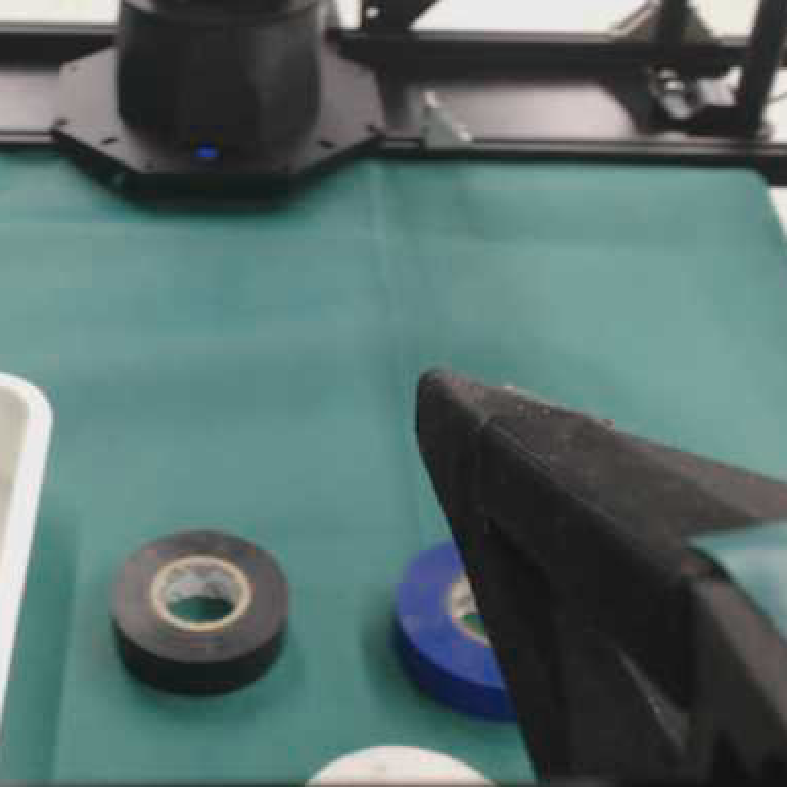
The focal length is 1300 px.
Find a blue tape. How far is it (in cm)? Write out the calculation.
Pixel: (448, 661)
Edge pixels: (414, 561), (466, 712)
Size in pixels = sqrt((466 - 414)^2 + (712 - 561)^2) = 160 px
Real size: about 6.2 cm
Distance from the camera = focal length * real size / size in pixels = 1300 * 6.2 / 160 = 50.4 cm
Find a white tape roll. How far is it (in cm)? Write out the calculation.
Pixel: (389, 763)
Edge pixels: (323, 766), (471, 766)
Size in pixels = 471 - 323 = 148 px
Real size: about 4.8 cm
Distance from the camera = focal length * real size / size in pixels = 1300 * 4.8 / 148 = 42.2 cm
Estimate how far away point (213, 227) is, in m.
0.736
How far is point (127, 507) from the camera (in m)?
0.552
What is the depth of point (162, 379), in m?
0.625
